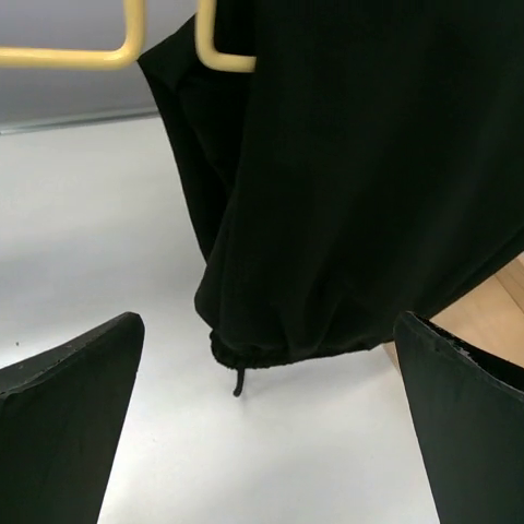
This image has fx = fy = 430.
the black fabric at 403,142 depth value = 17.6 centimeters
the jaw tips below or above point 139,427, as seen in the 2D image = above
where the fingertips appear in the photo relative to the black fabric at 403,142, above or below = below
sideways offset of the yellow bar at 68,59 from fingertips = 5.8 centimeters left
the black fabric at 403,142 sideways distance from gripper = 5.6 centimeters right
